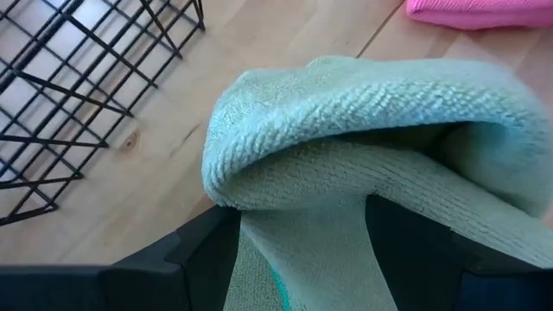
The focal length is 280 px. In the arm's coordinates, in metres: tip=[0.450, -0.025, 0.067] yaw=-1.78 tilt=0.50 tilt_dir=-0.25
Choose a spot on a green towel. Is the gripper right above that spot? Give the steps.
Green towel: at (363, 148)
Where the gripper would land: (304, 207)
Gap right in the image: about 0.018 m
Gap up in the image: about 0.020 m
Image right, in the arm's axes = (cos(yaw), sin(yaw)) = (cos(-1.78), sin(-1.78)) = (-0.208, -0.978)
Image up, in the arm's axes = (-sin(yaw), cos(yaw)) = (0.978, -0.208)
Move = gap right * image right + gap up * image up = 0.018 * (-0.208, -0.978) + 0.020 * (0.978, -0.208) = (0.016, -0.022) m
Goal = tip + move = (0.450, -0.025) + (0.016, -0.022) = (0.466, -0.047) m
Distance to move = sqrt(0.016^2 + (-0.022)^2) = 0.027 m
Lined up (within 0.02 m)? 0.027 >= 0.02, so no
